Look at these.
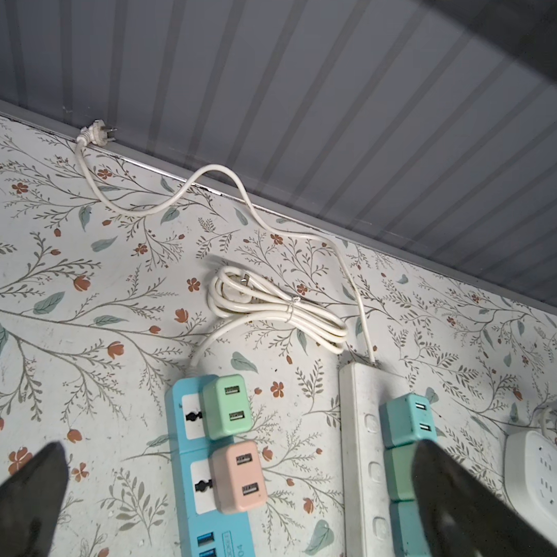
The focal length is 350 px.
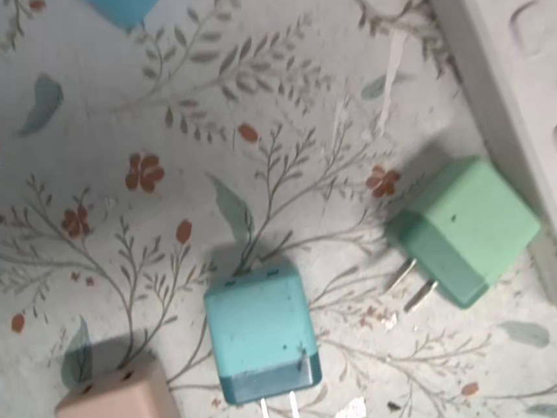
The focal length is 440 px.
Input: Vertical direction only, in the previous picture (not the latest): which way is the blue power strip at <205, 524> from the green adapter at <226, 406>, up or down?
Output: down
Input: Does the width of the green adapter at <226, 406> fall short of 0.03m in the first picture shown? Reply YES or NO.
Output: NO
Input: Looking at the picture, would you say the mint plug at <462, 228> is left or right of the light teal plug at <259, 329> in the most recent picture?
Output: right
